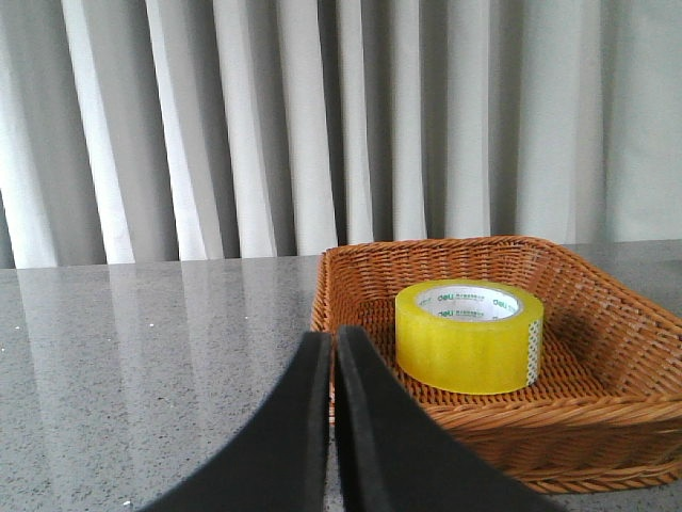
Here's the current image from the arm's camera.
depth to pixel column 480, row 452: 27.3 centimetres
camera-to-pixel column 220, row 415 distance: 38.7 centimetres
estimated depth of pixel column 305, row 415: 7.8 centimetres
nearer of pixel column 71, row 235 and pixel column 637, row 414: pixel column 637, row 414
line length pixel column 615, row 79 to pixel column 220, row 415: 68.8 centimetres
